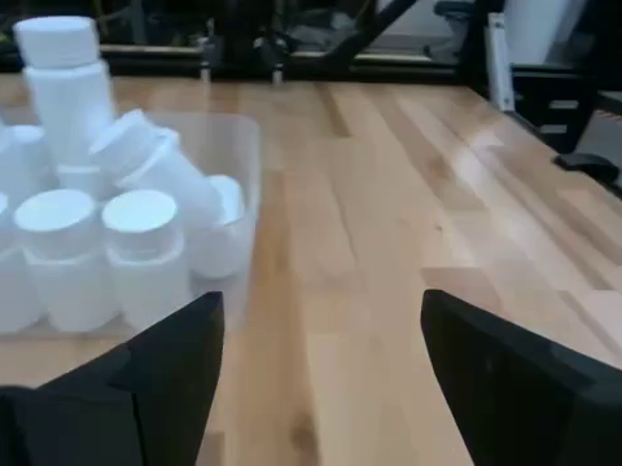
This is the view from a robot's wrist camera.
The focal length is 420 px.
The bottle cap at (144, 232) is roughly 32 mm across.
